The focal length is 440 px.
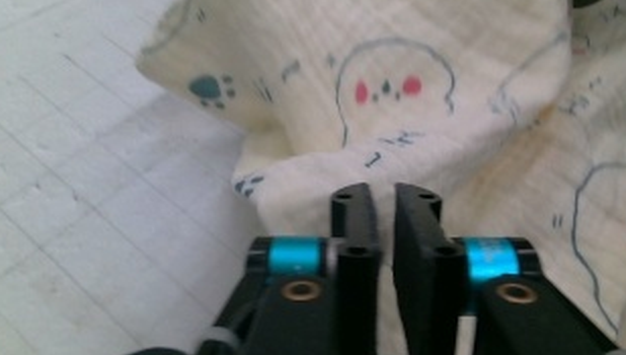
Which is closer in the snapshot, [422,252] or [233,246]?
[422,252]

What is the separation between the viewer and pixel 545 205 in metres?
0.165

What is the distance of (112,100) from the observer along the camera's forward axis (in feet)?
0.600

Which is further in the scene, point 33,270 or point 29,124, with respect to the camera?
point 29,124

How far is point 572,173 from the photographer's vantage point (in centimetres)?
17.2

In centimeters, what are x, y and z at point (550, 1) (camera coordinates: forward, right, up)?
(17.1, 9.4, 7.0)

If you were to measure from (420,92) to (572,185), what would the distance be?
0.240ft

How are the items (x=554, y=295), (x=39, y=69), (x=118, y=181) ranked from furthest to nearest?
(x=39, y=69) → (x=118, y=181) → (x=554, y=295)

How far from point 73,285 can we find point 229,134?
7.7 cm

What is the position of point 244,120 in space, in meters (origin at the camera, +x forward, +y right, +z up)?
(0.168, -0.026, 0.021)

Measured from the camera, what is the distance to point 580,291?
150 millimetres

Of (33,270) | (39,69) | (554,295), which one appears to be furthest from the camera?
(39,69)

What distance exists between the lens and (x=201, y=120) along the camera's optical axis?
0.594ft

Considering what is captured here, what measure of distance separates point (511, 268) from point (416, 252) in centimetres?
1.7

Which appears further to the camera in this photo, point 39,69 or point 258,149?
point 39,69

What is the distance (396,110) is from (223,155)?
0.222ft

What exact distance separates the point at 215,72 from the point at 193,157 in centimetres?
3.5

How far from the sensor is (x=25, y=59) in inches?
7.53

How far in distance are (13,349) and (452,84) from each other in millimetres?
166

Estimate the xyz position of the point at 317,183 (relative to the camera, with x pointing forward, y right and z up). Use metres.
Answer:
(0.111, 0.001, -0.002)

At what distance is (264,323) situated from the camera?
0.060 meters

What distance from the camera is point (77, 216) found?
0.151m

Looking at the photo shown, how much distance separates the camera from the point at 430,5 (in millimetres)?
174
